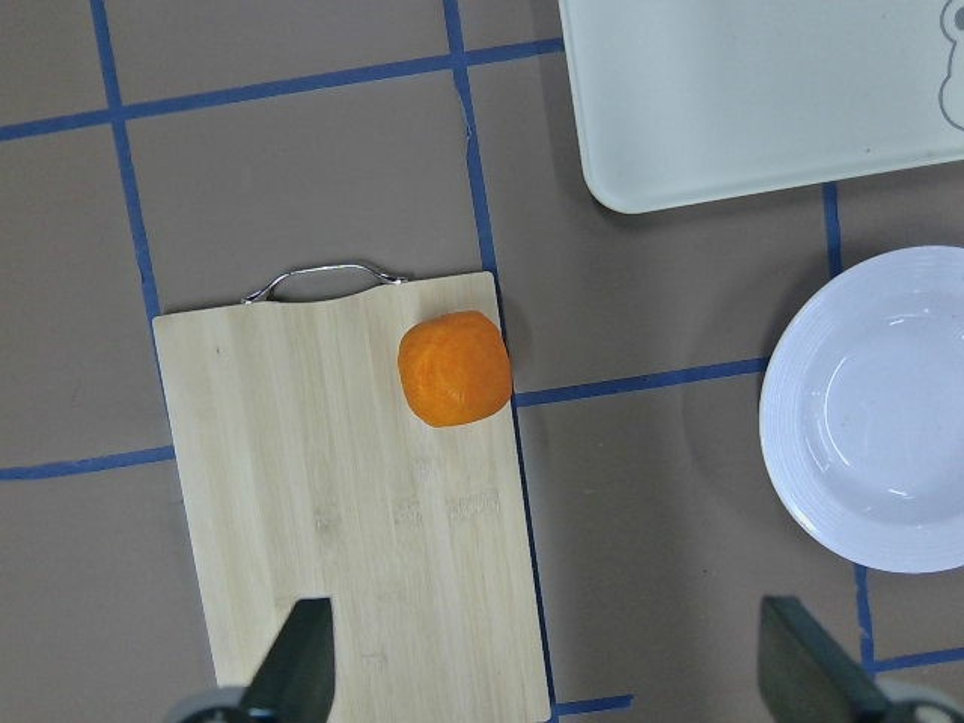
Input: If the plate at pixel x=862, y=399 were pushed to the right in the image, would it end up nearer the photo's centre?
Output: no
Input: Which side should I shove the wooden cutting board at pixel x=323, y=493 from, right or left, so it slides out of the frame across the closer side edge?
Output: right
